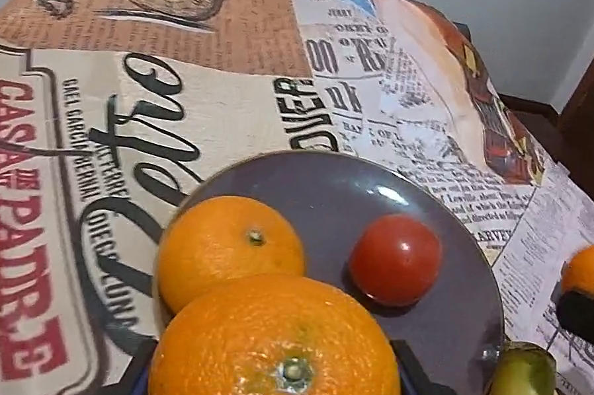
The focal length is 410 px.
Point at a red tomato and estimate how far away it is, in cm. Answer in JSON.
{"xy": [393, 256], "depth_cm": 19.3}
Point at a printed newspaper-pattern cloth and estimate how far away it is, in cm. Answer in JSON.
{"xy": [24, 186], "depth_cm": 22.7}
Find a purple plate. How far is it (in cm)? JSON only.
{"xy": [446, 339], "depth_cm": 21.1}
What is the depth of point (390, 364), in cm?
9.0
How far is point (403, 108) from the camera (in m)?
0.376
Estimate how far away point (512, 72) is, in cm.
157.9
